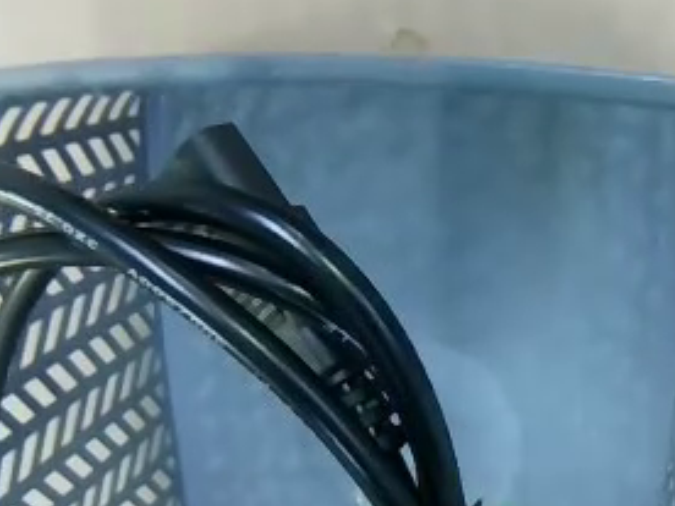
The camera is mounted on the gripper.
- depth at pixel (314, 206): 319 mm
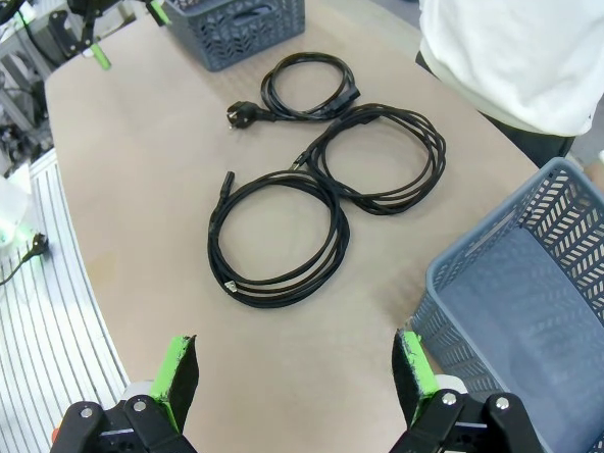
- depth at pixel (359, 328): 378 mm
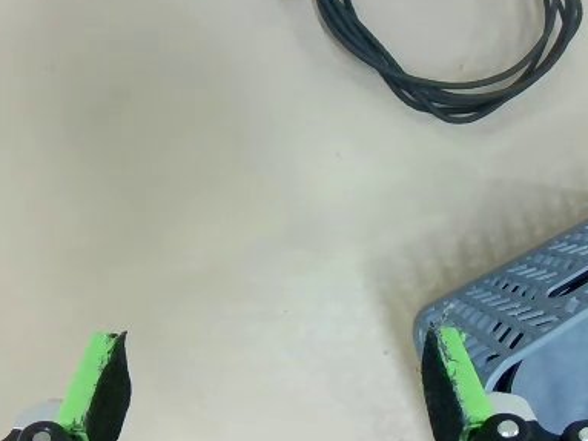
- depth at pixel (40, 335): 322 mm
